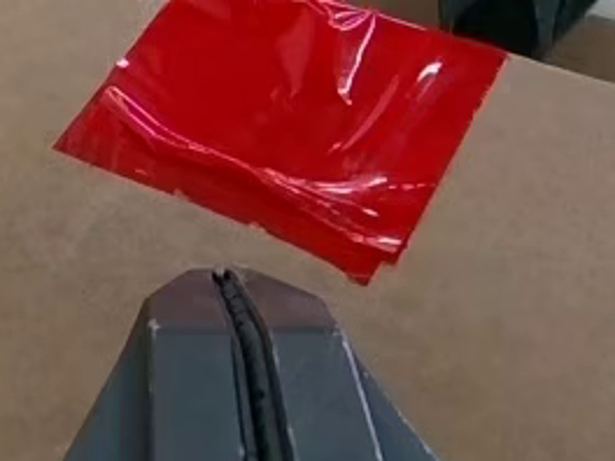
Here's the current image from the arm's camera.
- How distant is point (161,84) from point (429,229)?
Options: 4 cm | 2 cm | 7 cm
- 4 cm
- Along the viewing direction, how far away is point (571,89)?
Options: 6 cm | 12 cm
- 12 cm
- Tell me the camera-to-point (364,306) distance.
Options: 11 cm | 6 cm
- 11 cm
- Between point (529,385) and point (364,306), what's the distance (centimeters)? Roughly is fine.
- 2 cm
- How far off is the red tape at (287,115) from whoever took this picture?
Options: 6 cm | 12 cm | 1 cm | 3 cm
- 12 cm
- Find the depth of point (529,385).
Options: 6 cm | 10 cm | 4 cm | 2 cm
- 10 cm
